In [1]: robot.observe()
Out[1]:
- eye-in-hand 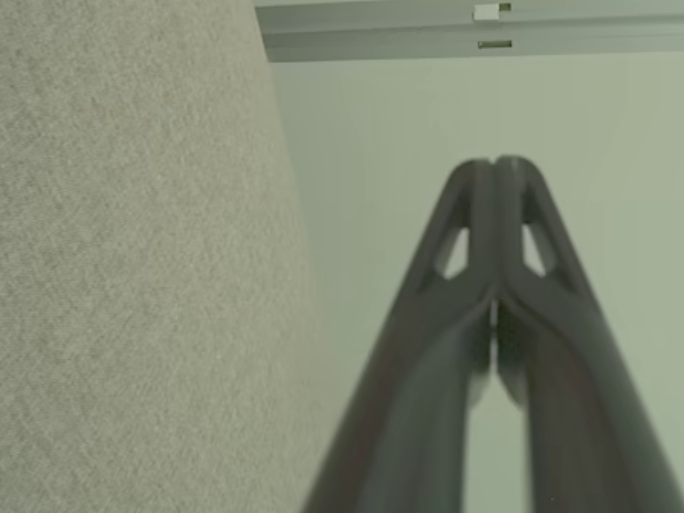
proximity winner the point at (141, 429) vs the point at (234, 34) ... The point at (141, 429)
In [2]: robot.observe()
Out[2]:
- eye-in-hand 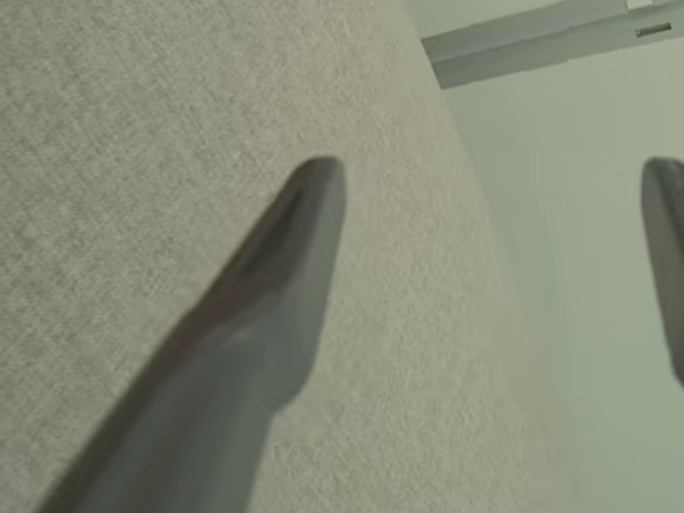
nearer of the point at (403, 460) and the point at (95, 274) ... The point at (95, 274)
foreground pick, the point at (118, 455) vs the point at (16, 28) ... The point at (118, 455)
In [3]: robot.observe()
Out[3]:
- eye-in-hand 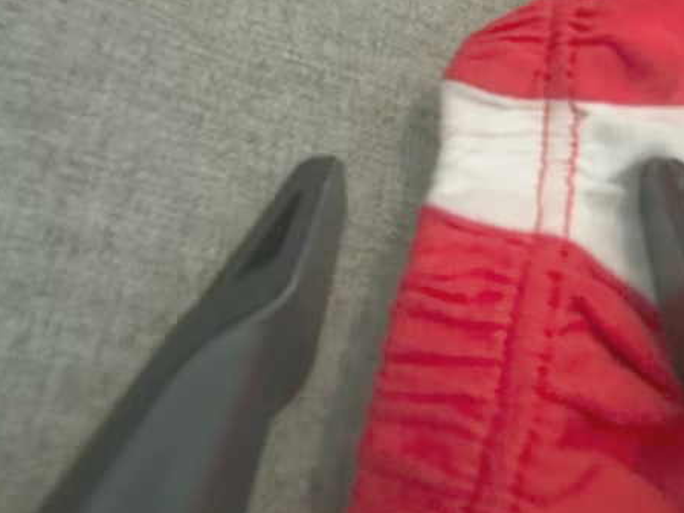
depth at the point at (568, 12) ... 10 centimetres
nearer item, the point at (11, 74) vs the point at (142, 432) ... The point at (142, 432)
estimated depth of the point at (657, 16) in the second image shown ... 65 centimetres
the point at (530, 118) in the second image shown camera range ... 78 centimetres
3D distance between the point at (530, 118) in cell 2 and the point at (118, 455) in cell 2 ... 76 centimetres
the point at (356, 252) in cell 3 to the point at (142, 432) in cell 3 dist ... 4 centimetres
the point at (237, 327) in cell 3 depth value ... 8 centimetres
